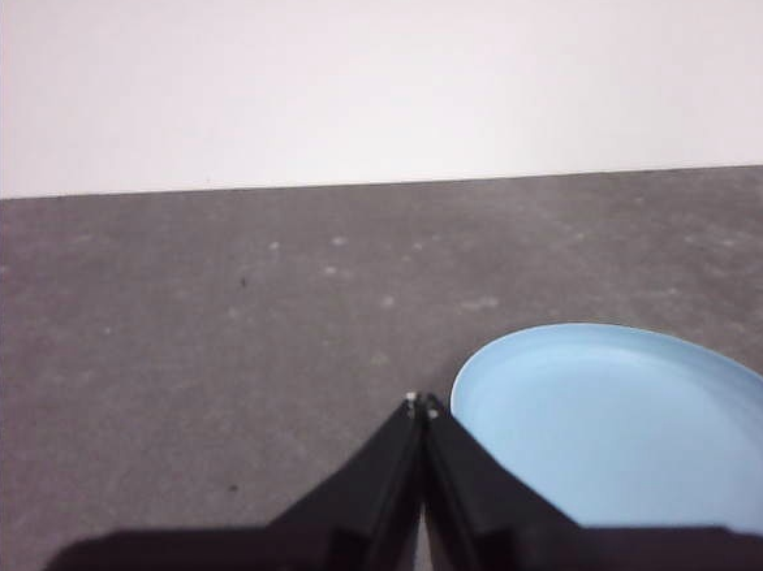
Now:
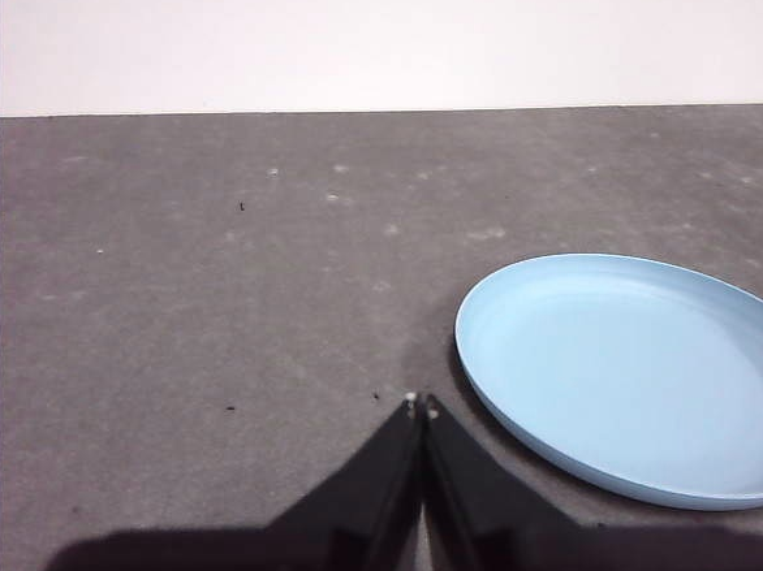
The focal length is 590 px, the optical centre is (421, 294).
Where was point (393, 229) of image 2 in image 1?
[390, 301]
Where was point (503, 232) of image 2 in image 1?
[495, 301]
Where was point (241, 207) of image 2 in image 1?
[243, 282]
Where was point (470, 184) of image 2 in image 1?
[463, 253]
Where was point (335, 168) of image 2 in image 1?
[333, 241]
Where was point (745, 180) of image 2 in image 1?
[727, 243]
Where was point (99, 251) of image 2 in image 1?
[107, 331]
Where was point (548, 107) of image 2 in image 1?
[536, 175]
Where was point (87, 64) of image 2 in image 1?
[97, 147]
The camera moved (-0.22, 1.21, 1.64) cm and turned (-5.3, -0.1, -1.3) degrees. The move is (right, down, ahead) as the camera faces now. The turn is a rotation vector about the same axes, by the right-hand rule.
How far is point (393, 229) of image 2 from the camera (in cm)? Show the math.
Match in image 1: (390, 301)
Lens distortion: small
With the camera's turn undone = (390, 301) rotated by (5.3, 0.1, 1.3) degrees = (391, 246)
Shift in y = 246 - 229 = 17 px
Pixels from centre = 246 - 294 = -48 px
Depth = (focal length * move down - pixels from centre * move ahead) / shift = (590 * 1.21 - (-48) * 1.64) / 17 = (713.9 - (-78.72)) / 17 = 792.62 / 17 = 46.6 cm
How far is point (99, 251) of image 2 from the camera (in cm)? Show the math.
Match in image 1: (107, 331)
Lens distortion: small
With the camera's turn undone = (107, 331) rotated by (5.3, 0.1, 1.3) degrees = (108, 269)
Shift in y = 269 - 251 = 18 px
Pixels from centre = 269 - 294 = -25 px
Depth = (focal length * move down - pixels from centre * move ahead) / shift = (590 * 1.21 - (-25) * 1.64) / 18 = (713.9 - (-41)) / 18 = 754.9 / 18 = 41.9 cm
